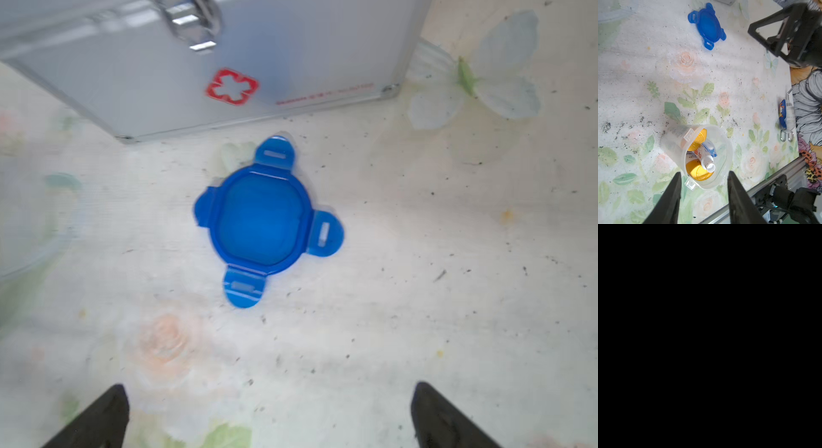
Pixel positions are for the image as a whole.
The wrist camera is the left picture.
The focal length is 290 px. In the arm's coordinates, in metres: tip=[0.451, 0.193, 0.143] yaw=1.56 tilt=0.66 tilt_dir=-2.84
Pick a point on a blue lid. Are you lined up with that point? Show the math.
Blue lid: at (260, 222)
Where the gripper would land, going straight down: (309, 331)
Error right in the image: about -0.038 m
Error up in the image: about 0.081 m
Image right, in the arm's axes = (cos(yaw), sin(yaw)) = (cos(1.56), sin(1.56)) = (0.011, 1.000)
Image up, in the arm's axes = (-sin(yaw), cos(yaw)) = (-1.000, 0.011)
Move = error right * image right + error up * image up = -0.038 * (0.011, 1.000) + 0.081 * (-1.000, 0.011) = (-0.081, -0.037) m
Goal = tip + move = (0.451, 0.193) + (-0.081, -0.037) = (0.370, 0.156) m
Distance to move = sqrt((-0.081)^2 + (-0.037)^2) = 0.089 m
Lined up (within 0.02 m)? 0.089 >= 0.02, so no
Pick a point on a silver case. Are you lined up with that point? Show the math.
Silver case: at (309, 33)
Where the gripper would land, going straight down: (309, 331)
Error right in the image: about 0.011 m
Error up in the image: about 0.171 m
Image right, in the arm's axes = (cos(yaw), sin(yaw)) = (cos(1.56), sin(1.56)) = (0.011, 1.000)
Image up, in the arm's axes = (-sin(yaw), cos(yaw)) = (-1.000, 0.011)
Move = error right * image right + error up * image up = 0.011 * (0.011, 1.000) + 0.171 * (-1.000, 0.011) = (-0.171, 0.013) m
Goal = tip + move = (0.451, 0.193) + (-0.171, 0.013) = (0.280, 0.206) m
Distance to move = sqrt((-0.171)^2 + 0.013^2) = 0.171 m
Lined up (within 0.02 m)? 0.171 >= 0.02, so no
